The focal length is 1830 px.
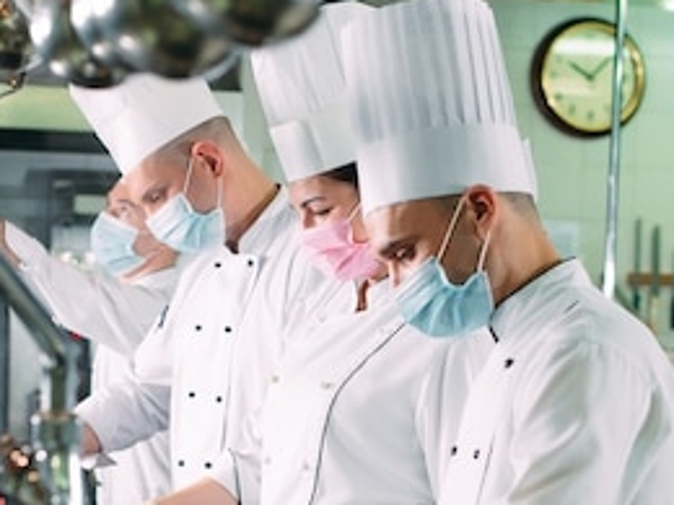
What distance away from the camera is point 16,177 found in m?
5.23

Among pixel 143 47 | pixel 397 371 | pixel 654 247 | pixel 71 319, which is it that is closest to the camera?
pixel 143 47

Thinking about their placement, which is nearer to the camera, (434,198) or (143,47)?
(143,47)

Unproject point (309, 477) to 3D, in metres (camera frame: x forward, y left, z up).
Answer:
(2.84, 0.04, -0.35)

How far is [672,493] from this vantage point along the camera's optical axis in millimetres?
2331

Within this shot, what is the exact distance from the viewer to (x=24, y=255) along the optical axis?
4208 millimetres

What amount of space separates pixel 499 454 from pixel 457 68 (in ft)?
1.90

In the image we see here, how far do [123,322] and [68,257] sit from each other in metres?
0.79

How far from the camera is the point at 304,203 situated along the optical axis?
10.0 feet

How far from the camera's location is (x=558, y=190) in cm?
797

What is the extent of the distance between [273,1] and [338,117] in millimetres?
2149

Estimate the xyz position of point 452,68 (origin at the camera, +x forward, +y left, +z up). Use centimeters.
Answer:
(261, -16, 26)

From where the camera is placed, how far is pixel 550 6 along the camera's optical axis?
7.95 metres

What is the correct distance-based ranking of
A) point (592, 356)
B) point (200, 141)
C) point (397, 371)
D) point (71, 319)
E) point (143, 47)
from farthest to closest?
point (71, 319), point (200, 141), point (397, 371), point (592, 356), point (143, 47)

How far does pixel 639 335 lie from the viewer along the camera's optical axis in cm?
236

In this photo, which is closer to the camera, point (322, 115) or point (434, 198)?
point (434, 198)

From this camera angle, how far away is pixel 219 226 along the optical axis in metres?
3.63

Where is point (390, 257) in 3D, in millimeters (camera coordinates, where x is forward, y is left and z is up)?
(2535, -73, -7)

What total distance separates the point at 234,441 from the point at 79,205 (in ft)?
6.10

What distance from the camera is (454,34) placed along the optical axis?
8.54ft

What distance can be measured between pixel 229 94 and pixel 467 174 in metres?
2.89

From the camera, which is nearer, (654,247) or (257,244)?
(257,244)

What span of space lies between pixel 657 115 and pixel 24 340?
13.0 ft
